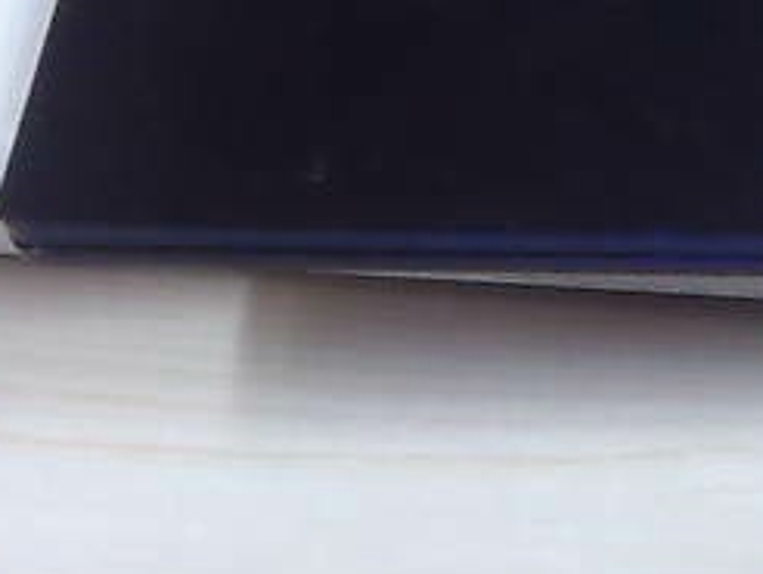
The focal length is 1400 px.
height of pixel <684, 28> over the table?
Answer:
8.1 centimeters
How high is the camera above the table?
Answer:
23.4 centimeters
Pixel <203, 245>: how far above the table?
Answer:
7.9 centimeters
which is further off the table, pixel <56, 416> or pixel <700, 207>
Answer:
Pixel <700, 207>
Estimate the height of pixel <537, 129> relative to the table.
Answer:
8.2 centimeters
